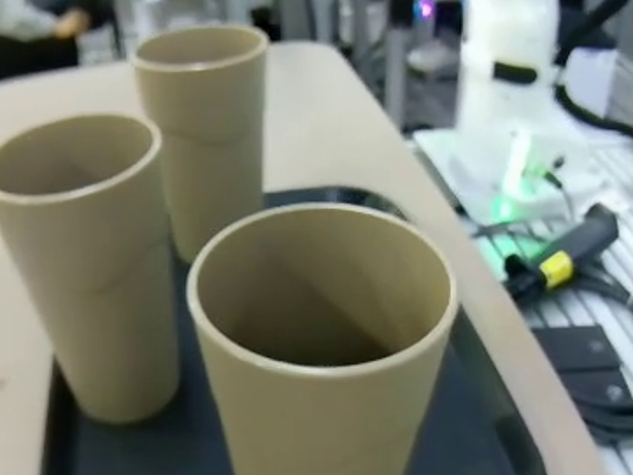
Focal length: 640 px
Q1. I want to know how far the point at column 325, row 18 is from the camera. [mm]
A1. 2251 millimeters

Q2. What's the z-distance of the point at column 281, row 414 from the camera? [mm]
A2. 184 millimeters

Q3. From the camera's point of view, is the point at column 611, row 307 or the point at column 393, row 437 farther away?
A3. the point at column 611, row 307

